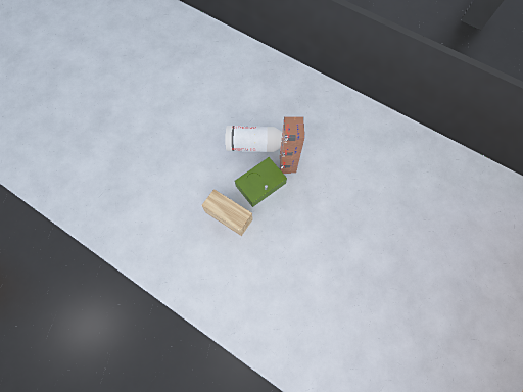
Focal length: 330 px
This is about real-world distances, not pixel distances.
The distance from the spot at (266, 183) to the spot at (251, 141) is 11.1 cm.
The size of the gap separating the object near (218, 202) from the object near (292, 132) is 14.2 cm.
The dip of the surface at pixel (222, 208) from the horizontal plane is 0°.
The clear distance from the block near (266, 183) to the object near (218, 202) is 2.7 cm.
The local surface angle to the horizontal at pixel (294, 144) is 90°.
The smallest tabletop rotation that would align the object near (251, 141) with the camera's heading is 88°.
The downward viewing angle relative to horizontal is 70°.
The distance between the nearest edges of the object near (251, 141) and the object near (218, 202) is 11.9 cm.
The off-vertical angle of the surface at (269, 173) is 90°.
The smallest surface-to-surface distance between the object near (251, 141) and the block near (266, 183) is 1.9 cm.
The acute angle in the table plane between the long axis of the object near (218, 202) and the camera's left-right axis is 33°.
